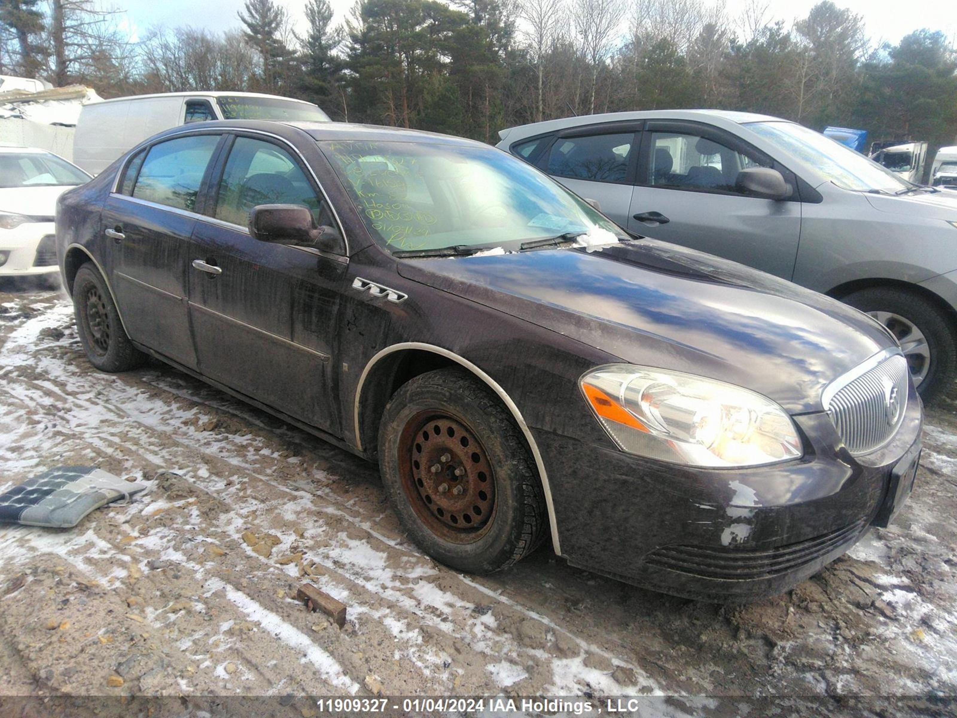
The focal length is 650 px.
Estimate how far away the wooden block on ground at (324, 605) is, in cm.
229.5
